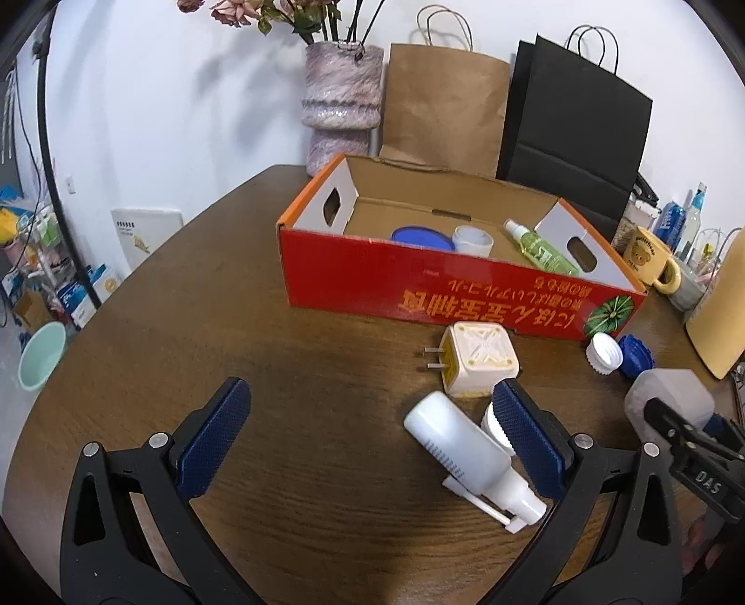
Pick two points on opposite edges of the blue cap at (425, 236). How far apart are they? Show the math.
True size: about 6.2 cm
Opposite edges: (393, 231), (452, 242)
Apparent size = sqrt((452 - 393)^2 + (242 - 231)^2) = 60 px
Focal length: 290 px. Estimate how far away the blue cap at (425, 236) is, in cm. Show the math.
Depth = focal length * true size / apparent size = 290 * 6.2 / 60 = 30.0 cm
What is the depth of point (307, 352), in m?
0.189
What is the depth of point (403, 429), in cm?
15.3
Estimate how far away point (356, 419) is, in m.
0.156
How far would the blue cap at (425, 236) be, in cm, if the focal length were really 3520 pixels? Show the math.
Depth = focal length * true size / apparent size = 3520 * 6.2 / 60 = 363.7 cm
